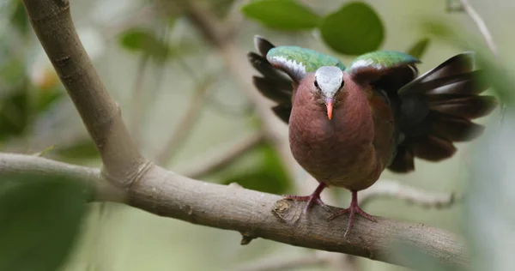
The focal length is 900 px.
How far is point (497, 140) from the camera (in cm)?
39.4
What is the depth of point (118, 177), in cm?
68.5
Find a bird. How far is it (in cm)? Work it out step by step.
Pixel: (367, 112)
Opposite edges: (271, 109), (487, 114)
Apparent size = √((487 − 271)² + (114 − 109)²) = 216 px
Physical size ≈ 17.0 cm
Distance = focal length × physical size ÷ apparent size = 900 × 17.0 ÷ 216 = 70.8 cm
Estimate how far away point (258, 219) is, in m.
0.67
